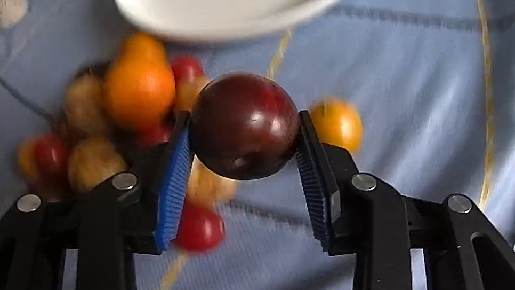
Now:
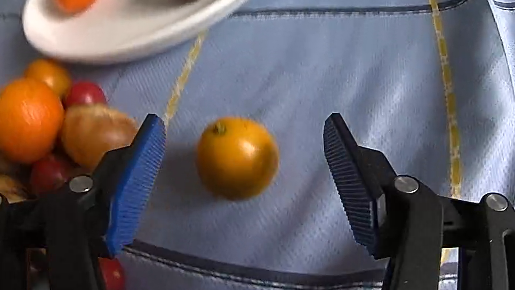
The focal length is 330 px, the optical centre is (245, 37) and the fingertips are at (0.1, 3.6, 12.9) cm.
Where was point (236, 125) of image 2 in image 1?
[337, 103]
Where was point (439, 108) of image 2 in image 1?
[481, 108]
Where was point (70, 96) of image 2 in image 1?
[174, 69]
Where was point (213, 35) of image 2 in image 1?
[302, 27]
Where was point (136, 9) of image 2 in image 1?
out of view
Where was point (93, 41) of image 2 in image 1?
[189, 22]
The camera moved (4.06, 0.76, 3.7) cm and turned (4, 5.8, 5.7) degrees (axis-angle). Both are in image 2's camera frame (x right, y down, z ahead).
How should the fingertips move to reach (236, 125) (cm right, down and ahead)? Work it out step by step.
Match in image 1: (337, 103)
Lens distortion: too large to triangulate
Depth by eye ≈ 13.6 cm
Right of the camera = (x - centre x) * depth / focal length = (236 - 245) * 13.6 / 330 = -0.4 cm
Down from the camera = (y - centre y) * depth / focal length = (125 - 37) * 13.6 / 330 = 3.6 cm
From the fingertips = (right, down, depth) - fingertips = (-0.4, 3.6, 13.6) - (0.1, 3.6, 12.9) = (-0.5, 0.0, 0.7) cm
Between the fingers? maybe
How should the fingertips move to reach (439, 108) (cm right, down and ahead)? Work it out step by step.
Match in image 1: (481, 108)
Lens distortion: too large to triangulate
Depth by eye ≈ 14.6 cm
Right of the camera ≈ 10.0 cm
Down from the camera ≈ 3.7 cm
From the fingertips = (right, down, depth) - fingertips = (10.0, 3.7, 14.6) - (0.1, 3.6, 12.9) = (9.9, 0.1, 1.7) cm
Between the fingers? no
